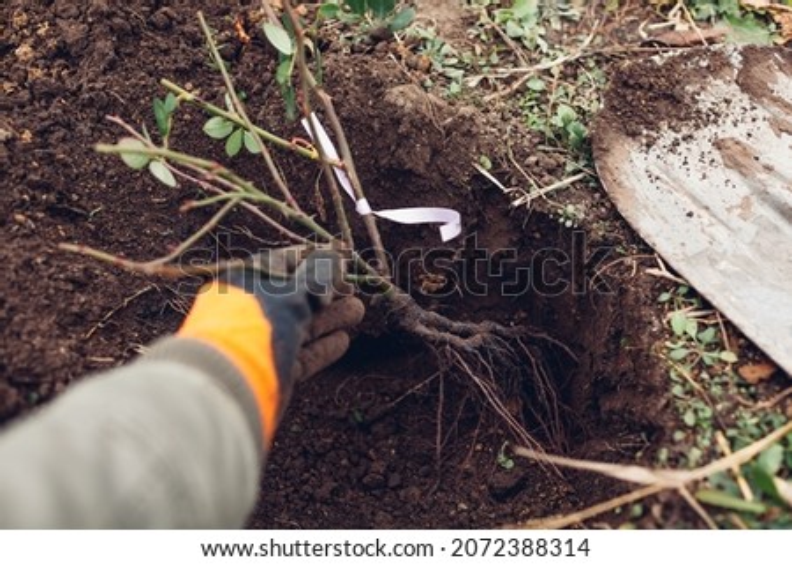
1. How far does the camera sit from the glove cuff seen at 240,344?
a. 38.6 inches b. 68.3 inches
a
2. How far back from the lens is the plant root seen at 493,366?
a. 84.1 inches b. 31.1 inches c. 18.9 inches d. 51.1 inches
d
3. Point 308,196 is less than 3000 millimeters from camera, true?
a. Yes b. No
a
